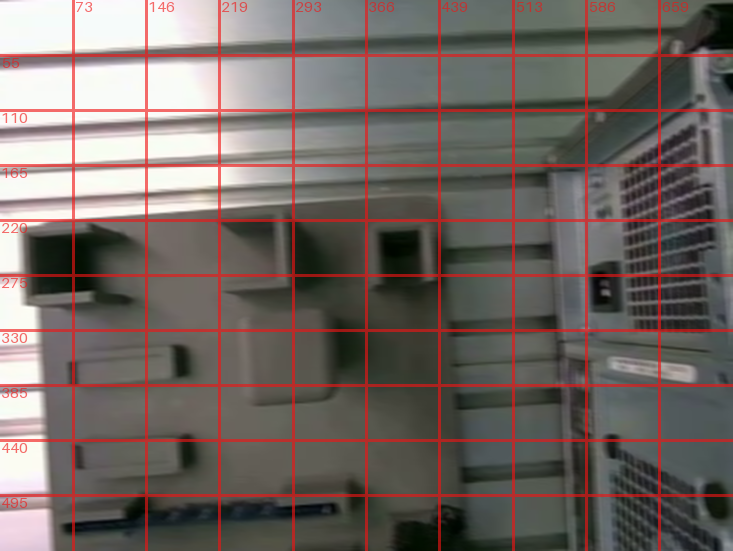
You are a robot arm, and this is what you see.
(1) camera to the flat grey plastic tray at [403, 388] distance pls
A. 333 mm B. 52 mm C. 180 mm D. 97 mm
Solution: A
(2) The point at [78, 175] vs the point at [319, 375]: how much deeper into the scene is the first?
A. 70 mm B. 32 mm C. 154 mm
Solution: C
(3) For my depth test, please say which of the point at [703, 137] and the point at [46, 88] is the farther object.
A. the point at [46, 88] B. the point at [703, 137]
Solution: A
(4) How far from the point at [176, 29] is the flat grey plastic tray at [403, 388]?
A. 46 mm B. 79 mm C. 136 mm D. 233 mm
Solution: D
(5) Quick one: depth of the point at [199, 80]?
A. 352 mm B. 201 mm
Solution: A
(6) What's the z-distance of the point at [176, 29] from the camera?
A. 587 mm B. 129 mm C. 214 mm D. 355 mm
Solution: D
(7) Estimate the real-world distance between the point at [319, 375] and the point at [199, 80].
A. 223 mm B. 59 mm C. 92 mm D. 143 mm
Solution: A
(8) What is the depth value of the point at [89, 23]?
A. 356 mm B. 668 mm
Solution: A
